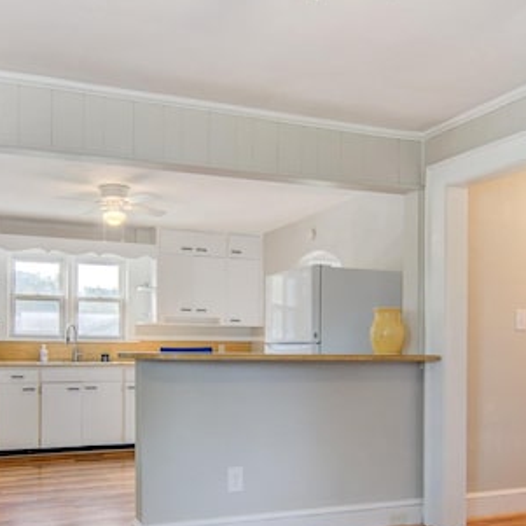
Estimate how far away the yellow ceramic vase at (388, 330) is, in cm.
353.7
